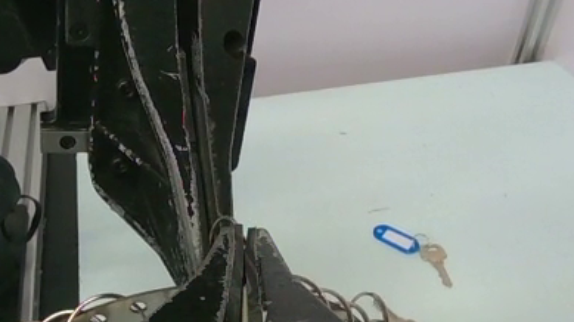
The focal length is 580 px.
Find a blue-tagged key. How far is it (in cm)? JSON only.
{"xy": [402, 241], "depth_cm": 57.9}
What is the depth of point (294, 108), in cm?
76.8
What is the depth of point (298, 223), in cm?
60.2
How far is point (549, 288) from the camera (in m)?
0.53
